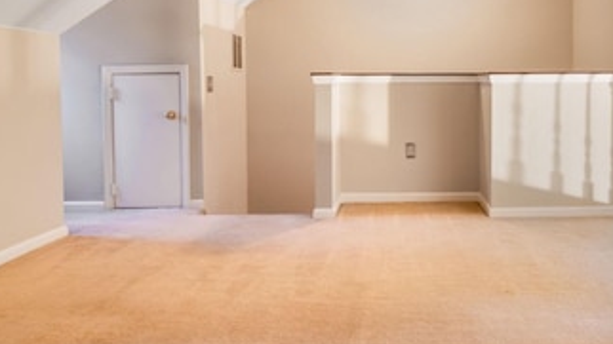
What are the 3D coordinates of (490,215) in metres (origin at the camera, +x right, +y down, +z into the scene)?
(1.33, 0.32, 4.33)

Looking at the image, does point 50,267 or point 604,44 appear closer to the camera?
point 50,267

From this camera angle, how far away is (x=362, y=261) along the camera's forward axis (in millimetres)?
3382

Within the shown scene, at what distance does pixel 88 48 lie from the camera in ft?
19.1

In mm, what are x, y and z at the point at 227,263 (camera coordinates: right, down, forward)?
(-402, 484, 3499)

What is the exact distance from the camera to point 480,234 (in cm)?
384

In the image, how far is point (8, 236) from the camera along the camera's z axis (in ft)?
12.6

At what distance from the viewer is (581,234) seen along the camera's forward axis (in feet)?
12.1

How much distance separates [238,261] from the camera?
3.52m

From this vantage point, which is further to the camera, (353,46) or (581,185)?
(353,46)

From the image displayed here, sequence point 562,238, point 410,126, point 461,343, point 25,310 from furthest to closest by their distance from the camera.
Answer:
point 410,126
point 562,238
point 25,310
point 461,343

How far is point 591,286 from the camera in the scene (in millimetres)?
2739

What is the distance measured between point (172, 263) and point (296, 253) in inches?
26.0

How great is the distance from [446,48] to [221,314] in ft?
14.8

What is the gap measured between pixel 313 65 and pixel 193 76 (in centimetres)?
145

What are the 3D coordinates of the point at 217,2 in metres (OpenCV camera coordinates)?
(-0.81, -1.61, 5.91)

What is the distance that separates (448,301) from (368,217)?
1.85 meters

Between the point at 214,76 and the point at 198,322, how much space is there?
3550 mm

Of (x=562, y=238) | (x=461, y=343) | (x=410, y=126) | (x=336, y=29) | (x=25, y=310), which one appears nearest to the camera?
(x=461, y=343)

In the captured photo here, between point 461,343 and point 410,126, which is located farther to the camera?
point 410,126

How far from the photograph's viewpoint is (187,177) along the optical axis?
19.1 feet

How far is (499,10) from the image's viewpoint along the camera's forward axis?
625 cm

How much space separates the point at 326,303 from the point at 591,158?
2465 mm
